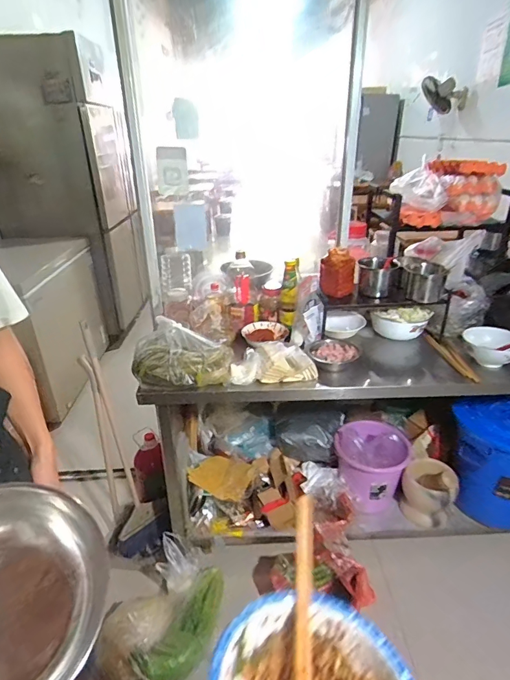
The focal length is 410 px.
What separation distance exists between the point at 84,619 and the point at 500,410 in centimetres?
135.5

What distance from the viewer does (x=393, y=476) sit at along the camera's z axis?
1471mm

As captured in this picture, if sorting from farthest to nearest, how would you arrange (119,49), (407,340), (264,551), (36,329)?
(36,329)
(264,551)
(407,340)
(119,49)

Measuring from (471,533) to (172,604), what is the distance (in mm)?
1109

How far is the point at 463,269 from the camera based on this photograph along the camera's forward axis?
5.881ft

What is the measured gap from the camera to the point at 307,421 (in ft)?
5.110

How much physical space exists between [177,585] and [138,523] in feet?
0.896

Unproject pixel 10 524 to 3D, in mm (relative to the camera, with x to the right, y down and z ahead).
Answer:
(-343, 259, 575)

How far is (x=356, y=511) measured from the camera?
60.50 inches

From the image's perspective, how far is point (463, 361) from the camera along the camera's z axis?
1.230 meters

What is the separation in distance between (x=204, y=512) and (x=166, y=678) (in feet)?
1.547

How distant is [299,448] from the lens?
1.551 m

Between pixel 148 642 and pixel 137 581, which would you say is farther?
pixel 137 581

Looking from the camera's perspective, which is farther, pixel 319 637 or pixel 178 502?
pixel 178 502

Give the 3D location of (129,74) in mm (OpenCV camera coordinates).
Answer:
(-362, -763, 1179)

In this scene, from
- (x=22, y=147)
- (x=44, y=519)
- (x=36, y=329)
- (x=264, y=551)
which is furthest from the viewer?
(x=22, y=147)

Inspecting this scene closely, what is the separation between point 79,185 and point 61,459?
1.610 m

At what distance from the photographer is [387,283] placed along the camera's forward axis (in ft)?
4.308

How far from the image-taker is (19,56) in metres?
2.157

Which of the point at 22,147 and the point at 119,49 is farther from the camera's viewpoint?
the point at 22,147

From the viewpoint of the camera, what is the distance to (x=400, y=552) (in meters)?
1.636

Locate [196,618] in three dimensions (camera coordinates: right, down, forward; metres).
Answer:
(-0.177, 0.838, 1.237)

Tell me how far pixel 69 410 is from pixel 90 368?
3.390 ft
